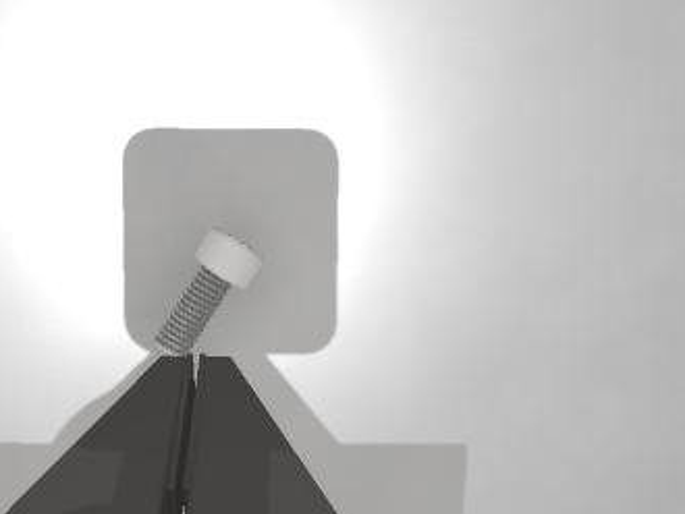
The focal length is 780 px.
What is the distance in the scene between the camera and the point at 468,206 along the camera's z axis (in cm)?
21.1

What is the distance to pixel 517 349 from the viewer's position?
21.7 cm

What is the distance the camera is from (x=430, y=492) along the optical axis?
0.216m

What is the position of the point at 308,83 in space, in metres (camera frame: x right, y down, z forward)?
(-0.009, -0.044, 0.202)

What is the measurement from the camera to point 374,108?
20.5 centimetres

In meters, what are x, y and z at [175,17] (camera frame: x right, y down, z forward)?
(-0.042, -0.059, 0.194)

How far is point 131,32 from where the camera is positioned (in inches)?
7.59

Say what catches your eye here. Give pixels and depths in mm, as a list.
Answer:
- bolt (208,289): 190 mm

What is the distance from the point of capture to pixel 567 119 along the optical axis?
0.214 meters

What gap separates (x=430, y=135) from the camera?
208 millimetres

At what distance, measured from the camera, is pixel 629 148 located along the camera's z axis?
0.218 metres
